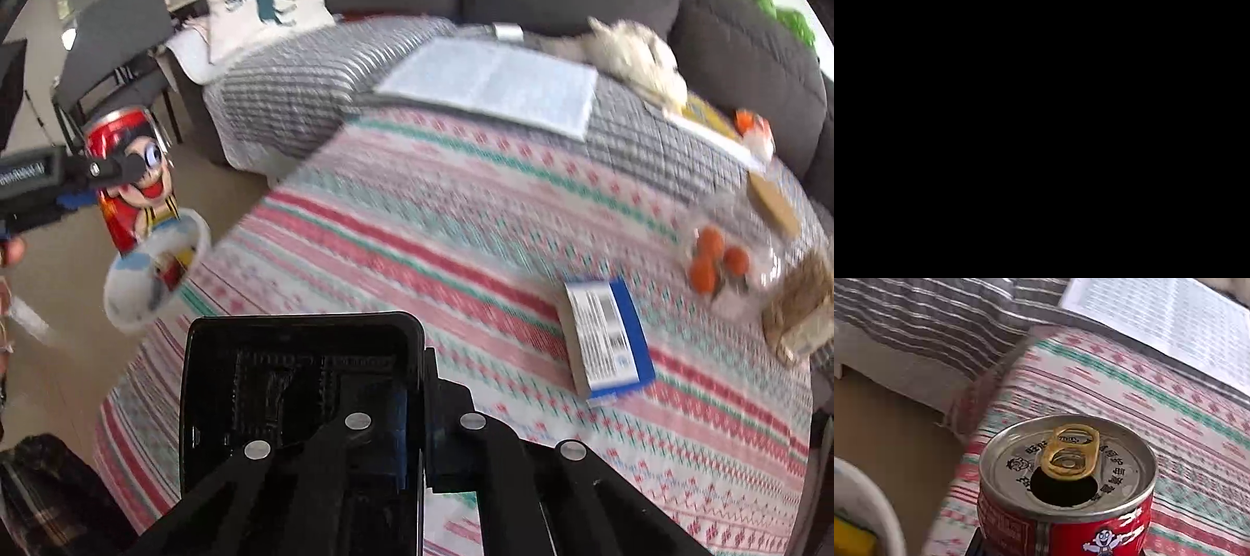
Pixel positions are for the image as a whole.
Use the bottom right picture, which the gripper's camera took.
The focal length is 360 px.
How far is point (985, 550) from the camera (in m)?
0.106
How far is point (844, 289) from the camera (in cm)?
47.1
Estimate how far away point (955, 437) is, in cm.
66.7
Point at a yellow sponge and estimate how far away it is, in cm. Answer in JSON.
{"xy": [836, 536], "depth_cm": 29.4}
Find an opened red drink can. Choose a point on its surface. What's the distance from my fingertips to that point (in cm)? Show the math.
Where the fingertips would meet: pixel (1054, 543), depth ≈ 13.1 cm
Opened red drink can: pixel (1068, 542), depth ≈ 8.7 cm
Forward = object depth − fingertip depth = 8.7 − 13.1 = -4.4 cm
Right of the fingertips ≈ 0.4 cm
Down from the fingertips ≈ -1.2 cm
Total distance = √(forward² + right² + down²) = √((-4.4)² + 0.4² + (-1.2)²) = 4.6 cm
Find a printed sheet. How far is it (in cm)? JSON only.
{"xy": [1168, 314], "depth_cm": 45.8}
